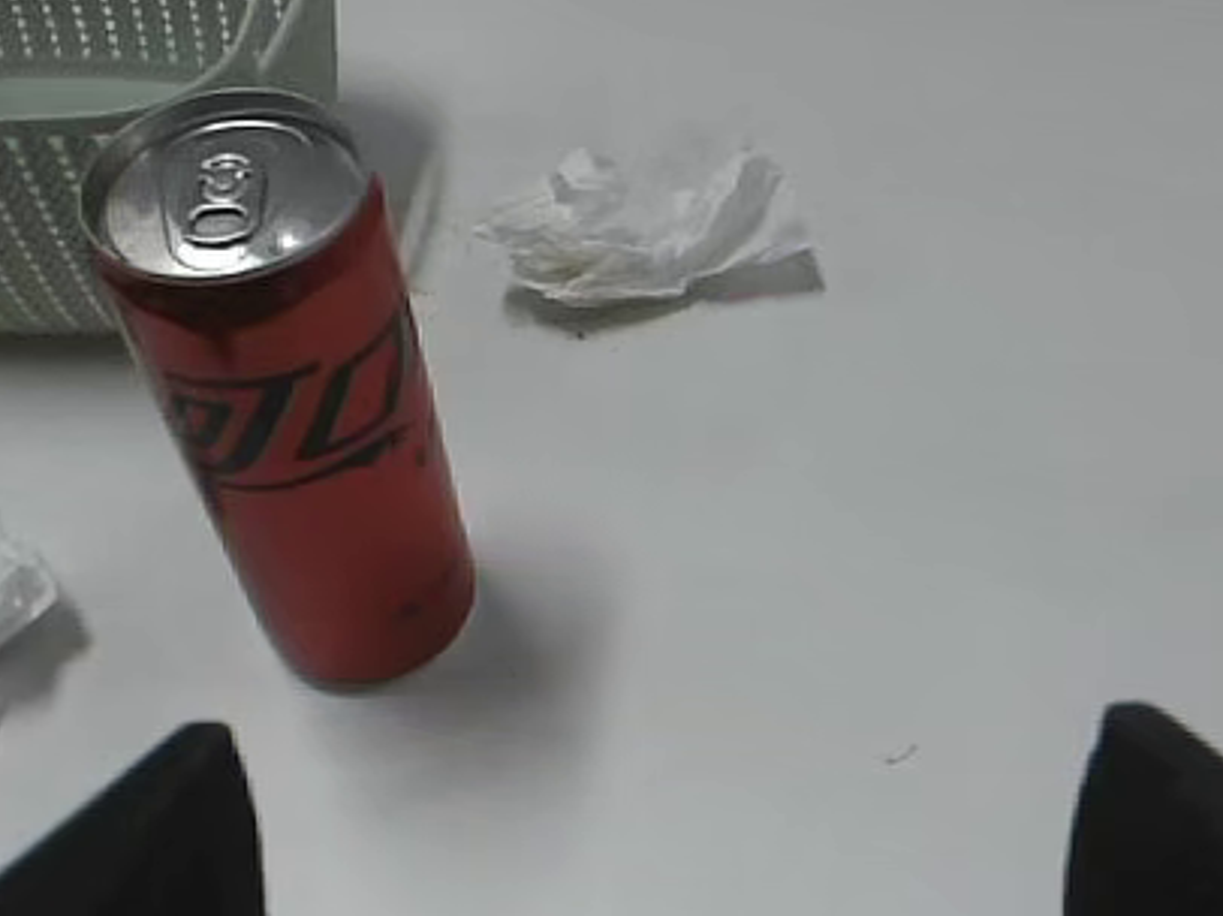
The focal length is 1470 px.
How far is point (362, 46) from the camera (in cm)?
55.4
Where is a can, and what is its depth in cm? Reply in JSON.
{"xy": [236, 206], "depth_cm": 28.1}
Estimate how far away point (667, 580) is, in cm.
40.2
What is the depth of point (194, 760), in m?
0.109
